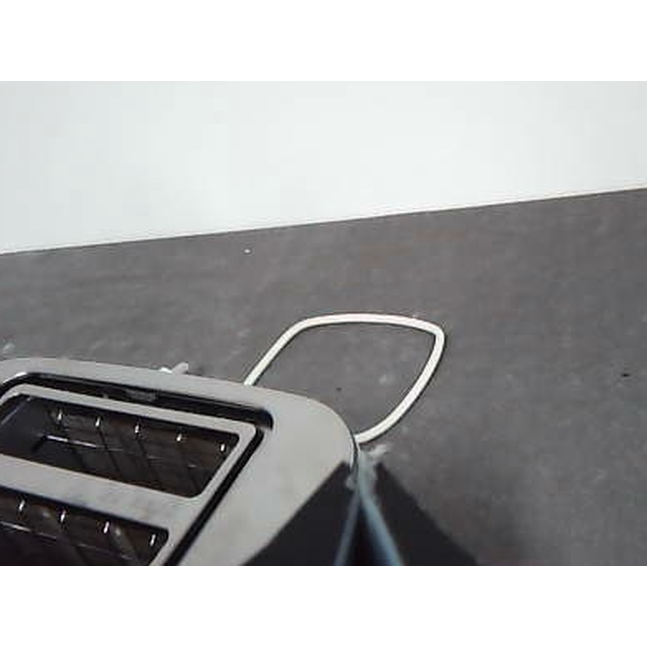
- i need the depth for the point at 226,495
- 0.296 metres
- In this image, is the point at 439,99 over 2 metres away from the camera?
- No
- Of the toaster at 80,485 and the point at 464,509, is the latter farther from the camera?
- Yes
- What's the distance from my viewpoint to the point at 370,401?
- 0.592 metres
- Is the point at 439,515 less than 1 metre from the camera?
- Yes
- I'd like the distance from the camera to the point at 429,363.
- 0.605 metres
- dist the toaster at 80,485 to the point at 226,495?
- 0.069 metres
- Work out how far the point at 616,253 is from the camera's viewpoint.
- 0.670 metres
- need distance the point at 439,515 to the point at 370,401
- 0.130 metres
